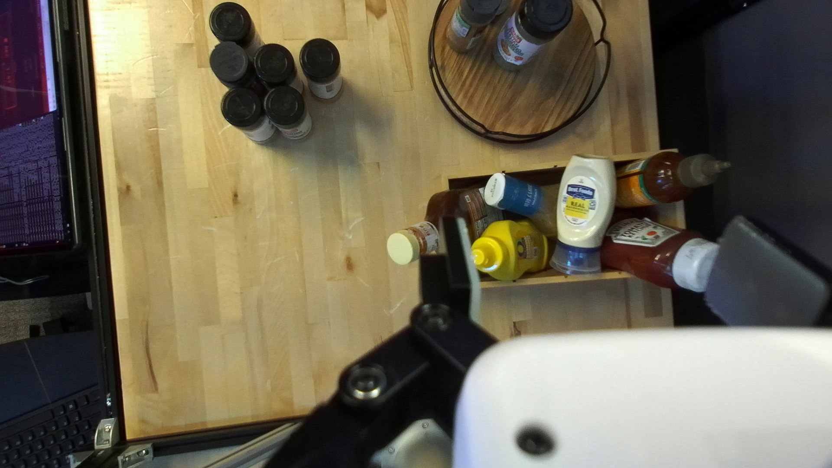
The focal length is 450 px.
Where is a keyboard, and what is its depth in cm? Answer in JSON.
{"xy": [50, 434], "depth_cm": 74.6}
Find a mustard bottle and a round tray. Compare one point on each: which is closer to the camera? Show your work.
Mustard bottle: pixel (509, 251), depth ≈ 52.2 cm
Round tray: pixel (512, 106), depth ≈ 61.6 cm
Compare the depths: 52.2 < 61.6
Answer: mustard bottle
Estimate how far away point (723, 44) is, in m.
0.742
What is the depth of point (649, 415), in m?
0.072
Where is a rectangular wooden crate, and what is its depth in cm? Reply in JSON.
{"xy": [544, 173], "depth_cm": 57.0}
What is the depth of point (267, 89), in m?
0.527
